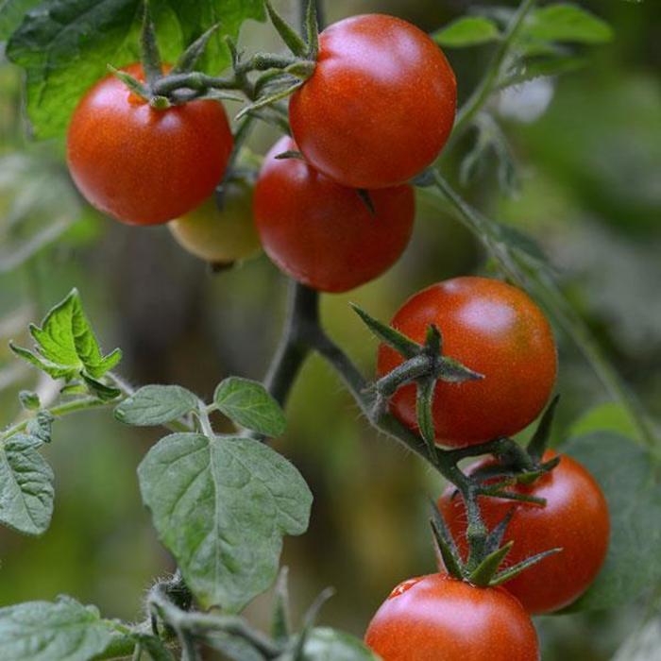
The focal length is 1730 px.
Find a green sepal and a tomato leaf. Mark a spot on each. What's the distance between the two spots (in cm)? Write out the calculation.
Green sepal: at (426, 413), depth ≈ 29.8 cm
Tomato leaf: at (223, 513), depth ≈ 28.1 cm
Gap in the image plane ≈ 3.7 cm
Depth gap = 29.8 − 28.1 = 1.7 cm
Straight-line distance = √(gap in the image plane² + depth gap²) = √(3.7² + 1.7²) = 4.1 cm
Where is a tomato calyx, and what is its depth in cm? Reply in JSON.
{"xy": [415, 371], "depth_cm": 30.0}
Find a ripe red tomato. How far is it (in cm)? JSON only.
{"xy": [483, 348], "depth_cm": 31.2}
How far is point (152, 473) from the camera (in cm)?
28.2
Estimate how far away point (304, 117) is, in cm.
30.2
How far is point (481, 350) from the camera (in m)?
0.31
